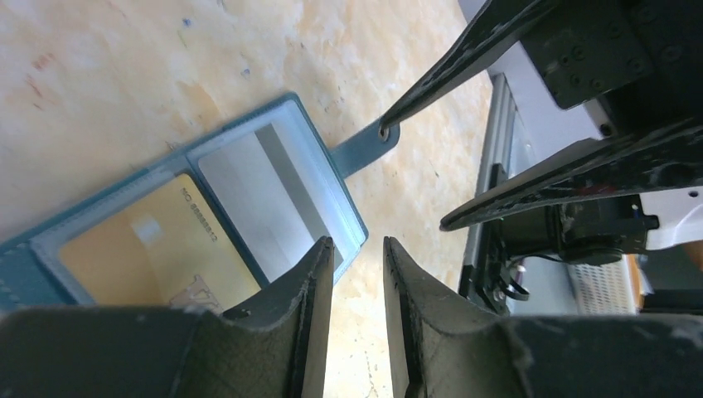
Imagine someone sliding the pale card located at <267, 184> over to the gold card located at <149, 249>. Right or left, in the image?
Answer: left
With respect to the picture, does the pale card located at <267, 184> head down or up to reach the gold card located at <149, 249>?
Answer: down
